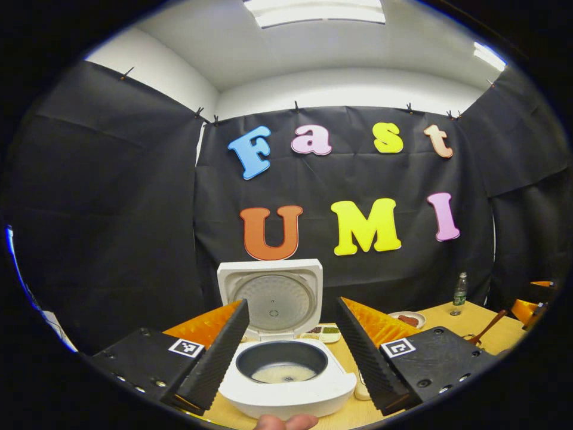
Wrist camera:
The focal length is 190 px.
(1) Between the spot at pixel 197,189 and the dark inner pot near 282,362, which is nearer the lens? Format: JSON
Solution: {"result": "dark inner pot near 282,362"}
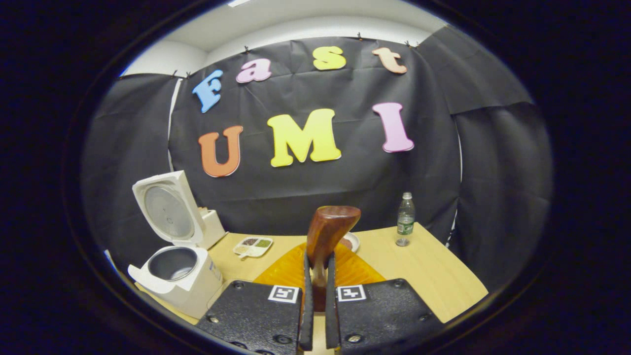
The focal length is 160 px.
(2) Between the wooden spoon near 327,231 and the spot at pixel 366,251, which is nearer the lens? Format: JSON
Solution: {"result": "wooden spoon near 327,231"}
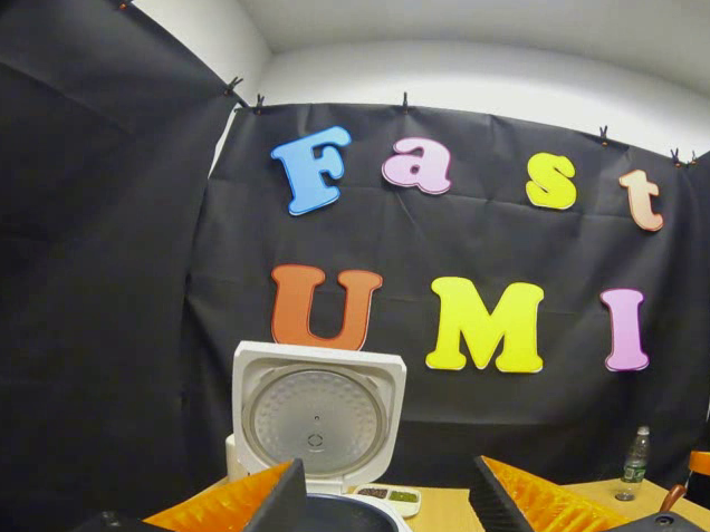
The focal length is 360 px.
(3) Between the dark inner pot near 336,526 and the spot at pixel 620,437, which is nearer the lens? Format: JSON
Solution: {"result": "dark inner pot near 336,526"}
